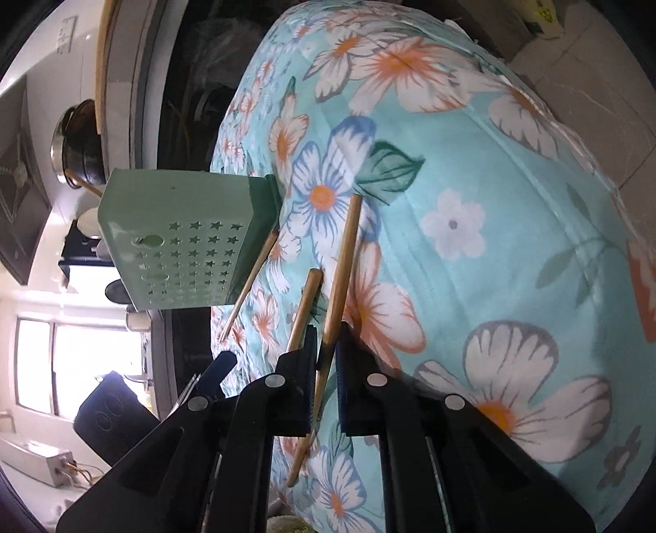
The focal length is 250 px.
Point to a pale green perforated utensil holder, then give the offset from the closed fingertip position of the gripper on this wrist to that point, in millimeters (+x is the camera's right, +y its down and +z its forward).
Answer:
(172, 213), offset (-106, -76, 20)

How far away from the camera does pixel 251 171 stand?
0.790 ft

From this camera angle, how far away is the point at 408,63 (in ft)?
0.23

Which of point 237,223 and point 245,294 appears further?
point 245,294

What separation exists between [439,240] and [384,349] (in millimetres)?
43

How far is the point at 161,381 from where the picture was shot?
0.95m

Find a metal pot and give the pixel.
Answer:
(78, 140)

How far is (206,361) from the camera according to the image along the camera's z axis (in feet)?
4.43

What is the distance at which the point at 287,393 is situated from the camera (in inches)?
3.05

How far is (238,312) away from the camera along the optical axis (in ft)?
0.89

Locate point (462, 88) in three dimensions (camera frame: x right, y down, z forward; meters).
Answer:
(0.045, -0.060, 0.057)

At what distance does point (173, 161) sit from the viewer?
787 millimetres

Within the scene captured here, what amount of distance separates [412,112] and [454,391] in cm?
8.8

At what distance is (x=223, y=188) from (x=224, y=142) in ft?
0.73

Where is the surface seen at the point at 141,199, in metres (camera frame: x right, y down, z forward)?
(-0.128, -0.049, 0.137)

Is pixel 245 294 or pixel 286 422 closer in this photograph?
pixel 286 422

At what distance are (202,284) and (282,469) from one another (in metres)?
0.20

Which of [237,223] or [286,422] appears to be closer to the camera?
[286,422]

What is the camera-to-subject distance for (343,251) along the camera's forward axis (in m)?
0.09
